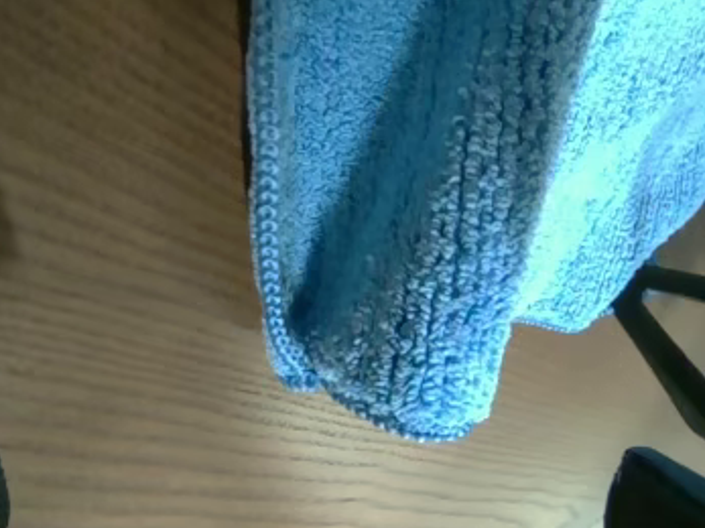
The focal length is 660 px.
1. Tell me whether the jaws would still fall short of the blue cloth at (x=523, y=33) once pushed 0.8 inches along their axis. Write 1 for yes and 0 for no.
1
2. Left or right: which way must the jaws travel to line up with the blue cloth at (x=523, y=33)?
right
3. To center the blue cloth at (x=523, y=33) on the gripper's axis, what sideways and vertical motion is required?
right by 1.5 inches / up by 2.2 inches
